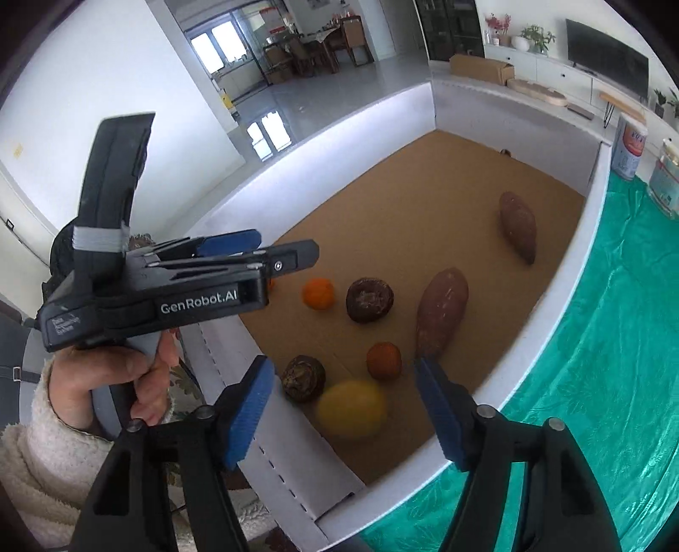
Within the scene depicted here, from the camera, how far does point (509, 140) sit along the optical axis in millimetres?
281

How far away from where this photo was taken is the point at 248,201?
0.27 metres

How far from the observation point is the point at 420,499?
147 millimetres

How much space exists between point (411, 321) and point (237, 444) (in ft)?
0.59

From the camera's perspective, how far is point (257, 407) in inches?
3.58

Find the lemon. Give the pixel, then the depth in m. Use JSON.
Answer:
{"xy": [351, 409], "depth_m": 0.167}

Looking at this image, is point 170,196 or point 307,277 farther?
point 170,196

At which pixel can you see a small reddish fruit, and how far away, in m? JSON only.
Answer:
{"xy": [384, 361], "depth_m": 0.186}

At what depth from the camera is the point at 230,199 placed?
0.834 feet

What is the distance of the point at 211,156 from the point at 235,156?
0.644 feet

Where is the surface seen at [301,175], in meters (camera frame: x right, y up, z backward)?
(-0.051, 0.142, -0.294)

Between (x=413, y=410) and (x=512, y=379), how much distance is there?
3.64 inches

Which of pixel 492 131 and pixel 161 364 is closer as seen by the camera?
pixel 161 364

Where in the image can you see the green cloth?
(594,339)

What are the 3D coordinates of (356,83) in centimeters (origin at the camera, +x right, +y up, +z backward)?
(15.3, 241.4, -232.9)

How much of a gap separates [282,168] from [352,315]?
0.19 metres

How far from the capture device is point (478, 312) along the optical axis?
8.14 inches

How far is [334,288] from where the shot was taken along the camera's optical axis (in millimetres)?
263

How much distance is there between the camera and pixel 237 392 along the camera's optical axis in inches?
3.39

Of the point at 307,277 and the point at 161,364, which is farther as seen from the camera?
the point at 307,277
